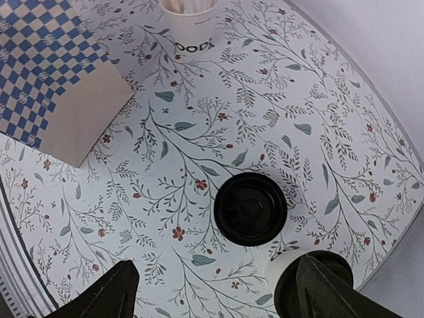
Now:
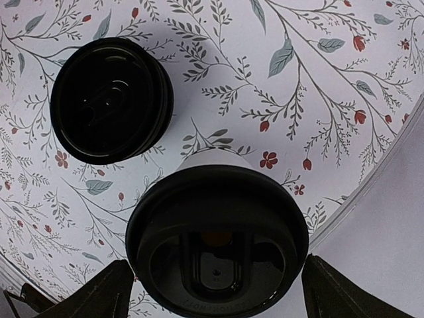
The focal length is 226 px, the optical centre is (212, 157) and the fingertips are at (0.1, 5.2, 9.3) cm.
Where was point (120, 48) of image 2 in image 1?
[268, 183]
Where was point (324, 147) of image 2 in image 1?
[345, 258]
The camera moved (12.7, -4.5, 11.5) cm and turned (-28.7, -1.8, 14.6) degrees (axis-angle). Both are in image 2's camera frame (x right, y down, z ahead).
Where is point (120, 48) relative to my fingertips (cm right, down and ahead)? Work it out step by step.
Match in image 1: (268, 183)
Lens distortion: too large to triangulate
Depth by eye ≈ 13.3 cm
Right of the camera ≈ -6.3 cm
Down from the camera ≈ -7.5 cm
From the fingertips = (right, down, depth) - fingertips = (-6.3, -7.5, 13.3) - (0.1, 5.2, 9.3) = (-6.4, -12.7, 4.0) cm
Would the fingertips close on that exact spot? no
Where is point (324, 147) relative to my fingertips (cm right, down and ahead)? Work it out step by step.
Match in image 1: (345, 258)
Lens distortion: too large to triangulate
Depth by eye ≈ 19.7 cm
Right of the camera ≈ 10.6 cm
Down from the camera ≈ -1.0 cm
From the fingertips = (right, down, depth) - fingertips = (10.6, -1.0, 19.7) - (0.1, 5.2, 9.3) = (10.5, -6.2, 10.4) cm
Would the fingertips close on that exact spot? no
